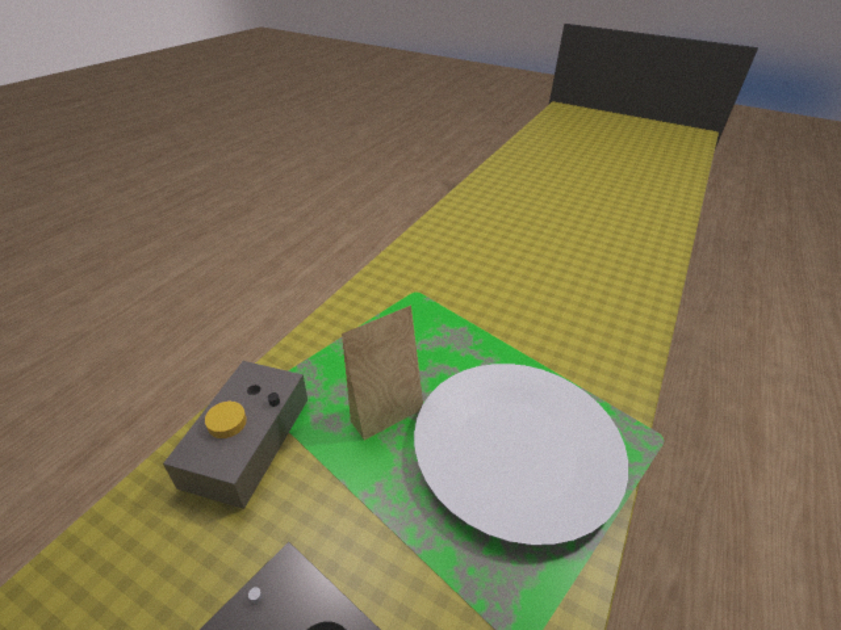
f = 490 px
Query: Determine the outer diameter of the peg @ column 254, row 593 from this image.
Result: around 10 mm
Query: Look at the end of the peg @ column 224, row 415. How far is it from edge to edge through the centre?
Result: around 43 mm
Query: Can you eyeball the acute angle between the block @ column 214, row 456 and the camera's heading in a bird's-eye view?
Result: around 14 degrees
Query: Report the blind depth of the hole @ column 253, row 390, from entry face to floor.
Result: around 12 mm
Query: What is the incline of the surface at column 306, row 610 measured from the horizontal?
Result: around 0 degrees
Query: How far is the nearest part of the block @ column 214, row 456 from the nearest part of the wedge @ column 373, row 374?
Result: around 68 mm
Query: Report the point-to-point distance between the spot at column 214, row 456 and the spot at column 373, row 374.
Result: around 193 mm
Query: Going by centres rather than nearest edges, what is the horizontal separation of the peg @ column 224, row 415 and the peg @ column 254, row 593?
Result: around 194 mm
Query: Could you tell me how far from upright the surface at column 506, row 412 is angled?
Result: around 90 degrees
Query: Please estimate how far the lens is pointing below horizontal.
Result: around 40 degrees
